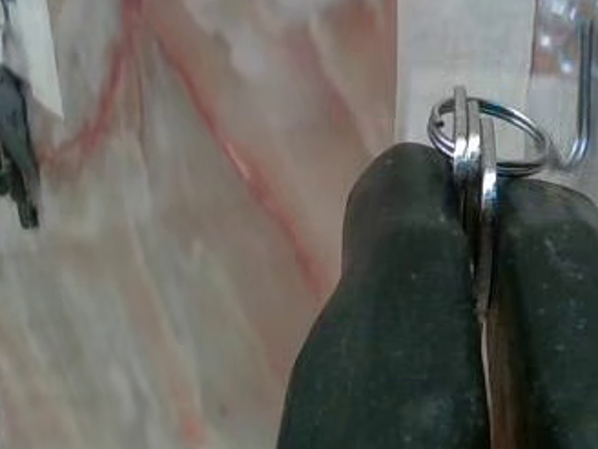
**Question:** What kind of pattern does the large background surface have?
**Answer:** Marble-like with reddish veins

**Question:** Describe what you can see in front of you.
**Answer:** My two dark gripper fingers are pinching flat metal pieces that hang on a silvery split ring. Behind them is a pale, marble-like surface with reddish veins. A bent metal hook with something clear behind it is at the upper right, and part of a black object shows at the left edge.

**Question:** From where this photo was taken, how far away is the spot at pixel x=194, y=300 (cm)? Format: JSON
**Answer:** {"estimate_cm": 25.8}

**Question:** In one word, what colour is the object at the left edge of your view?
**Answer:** Black

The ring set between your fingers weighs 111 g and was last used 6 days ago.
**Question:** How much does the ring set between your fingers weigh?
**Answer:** 111 g

